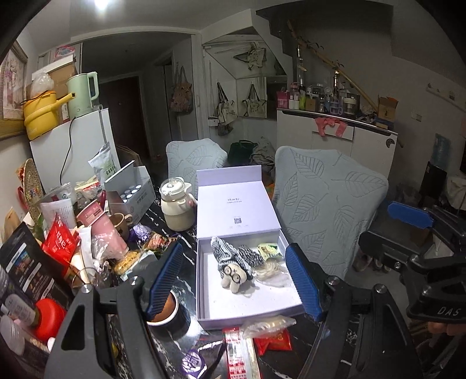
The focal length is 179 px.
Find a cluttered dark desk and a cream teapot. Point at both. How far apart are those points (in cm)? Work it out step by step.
Cluttered dark desk: pixel (186, 241), depth ≈ 52.0 cm
Cream teapot: pixel (176, 206), depth ≈ 50.2 cm
Difference in the image plane ≈ 11.1 cm
Depth difference = 52.0 − 50.2 = 1.8 cm
Distance = √(difference in the image plane² + depth difference²) = √(11.1² + 1.8²) = 11.2 cm
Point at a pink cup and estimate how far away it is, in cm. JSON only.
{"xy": [101, 227], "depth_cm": 38.6}
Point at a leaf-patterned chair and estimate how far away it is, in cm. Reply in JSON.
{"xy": [325, 204], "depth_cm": 58.5}
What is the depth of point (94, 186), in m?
0.600
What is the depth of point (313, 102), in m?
1.349
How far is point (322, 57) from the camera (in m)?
1.260
